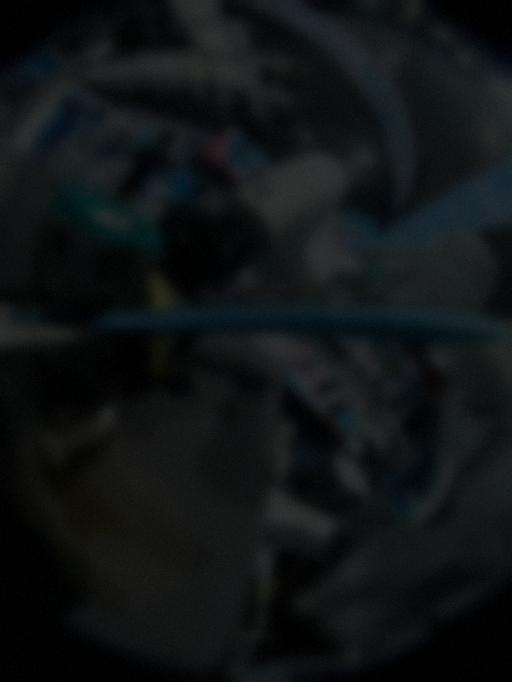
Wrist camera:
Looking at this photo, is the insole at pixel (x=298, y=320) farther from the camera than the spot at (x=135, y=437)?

no

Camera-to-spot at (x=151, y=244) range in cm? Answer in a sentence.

The camera sees the spot at (x=151, y=244) at a depth of 58.0 centimetres.

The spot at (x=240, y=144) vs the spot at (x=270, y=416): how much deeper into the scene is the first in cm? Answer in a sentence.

The extra depth of the spot at (x=240, y=144) over the spot at (x=270, y=416) is 419.7 centimetres.

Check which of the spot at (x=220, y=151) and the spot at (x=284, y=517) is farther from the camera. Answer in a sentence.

As for the spot at (x=220, y=151) and the spot at (x=284, y=517), the farther away is the spot at (x=220, y=151).

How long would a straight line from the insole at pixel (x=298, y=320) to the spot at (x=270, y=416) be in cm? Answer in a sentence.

The estimated distance from the spot at (x=270, y=416) to the insole at pixel (x=298, y=320) is 55.7 centimetres.

